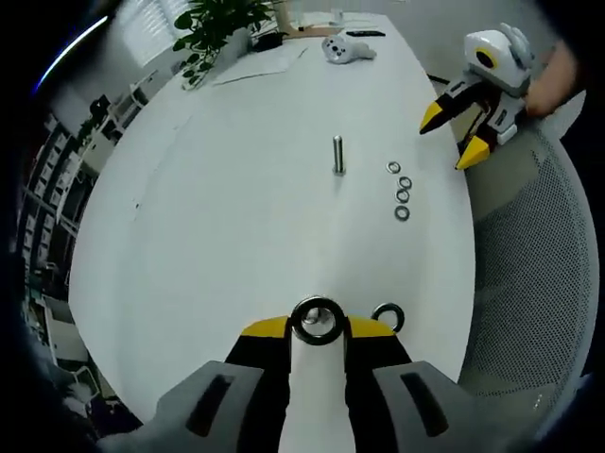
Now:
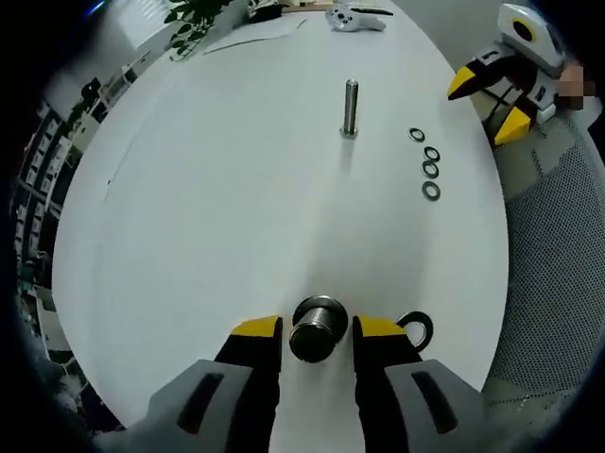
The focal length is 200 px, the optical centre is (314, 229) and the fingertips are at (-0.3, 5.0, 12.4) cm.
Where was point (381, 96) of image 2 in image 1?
[365, 135]
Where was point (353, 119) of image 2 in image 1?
[341, 162]
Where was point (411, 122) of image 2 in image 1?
[389, 156]
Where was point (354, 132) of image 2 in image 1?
[343, 171]
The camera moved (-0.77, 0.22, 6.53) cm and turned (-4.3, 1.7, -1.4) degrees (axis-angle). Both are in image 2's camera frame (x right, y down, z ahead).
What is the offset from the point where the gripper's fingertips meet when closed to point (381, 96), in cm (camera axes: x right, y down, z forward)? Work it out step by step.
Match in image 1: (365, 135)
Lens distortion: too large to triangulate
Depth ≈ 19.5 cm
Right of the camera ≈ 8.2 cm
Down from the camera ≈ -16.2 cm
From the fingertips = (right, down, depth) − fingertips = (8.2, -16.2, 19.5) − (-0.3, 5.0, 12.4) = (8.5, -21.2, 7.1) cm
Would closing now pinch that exact spot? no
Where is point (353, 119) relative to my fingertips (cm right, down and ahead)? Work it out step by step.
Match in image 1: (341, 162)
Lens distortion: too large to triangulate
Depth ≈ 15.9 cm
Right of the camera ≈ 3.5 cm
Down from the camera ≈ -10.0 cm
From the fingertips = (right, down, depth) − fingertips = (3.5, -10.0, 15.9) − (-0.3, 5.0, 12.4) = (3.8, -15.0, 3.5) cm
Would closing now pinch that exact spot? no
